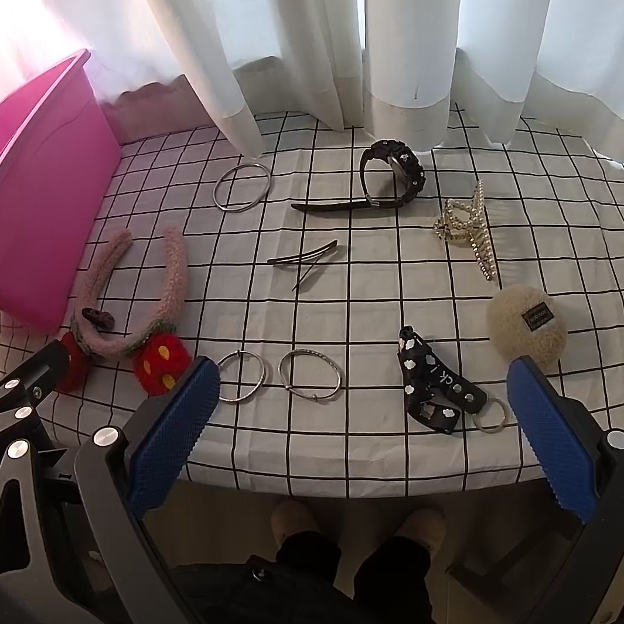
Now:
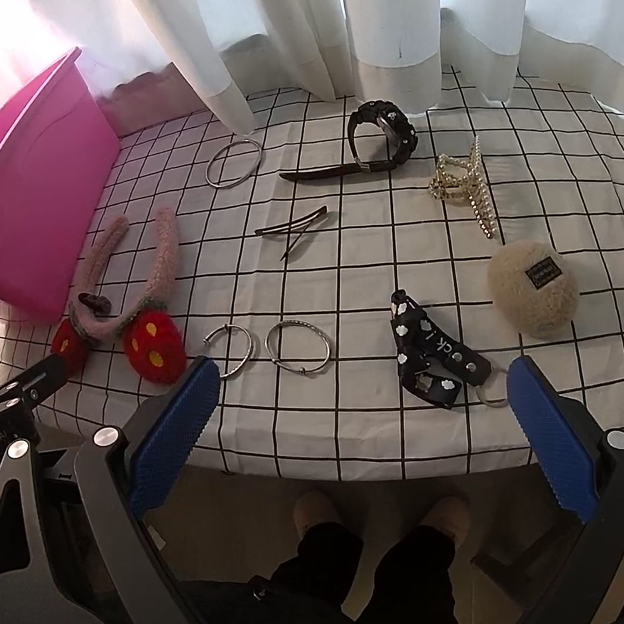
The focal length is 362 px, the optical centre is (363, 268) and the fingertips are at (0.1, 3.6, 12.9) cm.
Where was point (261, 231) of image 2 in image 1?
[273, 261]
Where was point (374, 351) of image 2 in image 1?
[382, 381]
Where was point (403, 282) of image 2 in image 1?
[409, 318]
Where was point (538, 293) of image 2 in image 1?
[533, 335]
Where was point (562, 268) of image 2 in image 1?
[554, 312]
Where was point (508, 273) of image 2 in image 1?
[507, 315]
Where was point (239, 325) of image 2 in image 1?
[251, 351]
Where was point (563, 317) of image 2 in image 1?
[553, 356]
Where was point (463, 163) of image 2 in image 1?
[468, 208]
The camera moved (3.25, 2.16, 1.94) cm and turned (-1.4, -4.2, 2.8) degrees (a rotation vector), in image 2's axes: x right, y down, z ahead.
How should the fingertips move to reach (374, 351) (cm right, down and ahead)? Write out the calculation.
Same point in image 1: (382, 381)
Lens distortion: small
With the camera's turn undone = (382, 381) rotated by (1.4, 4.2, -2.8) degrees = (414, 370)
Shift in x = 414 − 374 = 40 px
Pixels from centre = 414 − 363 = 51 px
Depth = (focal length × move right − pixels from centre × move ahead) / shift = (362 × 3.25 − 51 × 1.94) / 40 = (1176.5 − 98.94) / 40 = 1077.56 / 40 = 26.9 cm
Right of the camera = (x − centre x) × depth / focal length = (374 − 363) × 26.9 / 362 = 0.8 cm
Down from the camera = (y − centre y) × depth / focal length = (351 − 268) × 26.9 / 362 = 6.2 cm
From the fingertips = (right, down, depth) − fingertips = (0.8, 6.2, 26.9) − (0.1, 3.6, 12.9) = (0.7, 2.6, 14.0) cm
Is that point where the fingertips would close? no
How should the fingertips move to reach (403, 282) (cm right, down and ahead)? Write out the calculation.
Same point in image 1: (409, 318)
Lens distortion: small
With the camera's turn undone = (409, 318) rotated by (1.4, 4.2, -2.8) degrees = (438, 307)
Shift in x = 438 − 403 = 35 px
Pixels from centre = 438 − 363 = 75 px
Depth = (focal length × move right − pixels from centre × move ahead) / shift = (362 × 3.25 − 75 × 1.94) / 35 = (1176.5 − 145.5) / 35 = 1031 / 35 = 29.5 cm
Right of the camera = (x − centre x) × depth / focal length = (403 − 363) × 29.5 / 362 = 3.3 cm
Down from the camera = (y − centre y) × depth / focal length = (282 − 268) × 29.5 / 362 = 1.1 cm
From the fingertips = (right, down, depth) − fingertips = (3.3, 1.1, 29.5) − (0.1, 3.6, 12.9) = (3.2, -2.5, 16.6) cm
Is that point where the fingertips would close? no
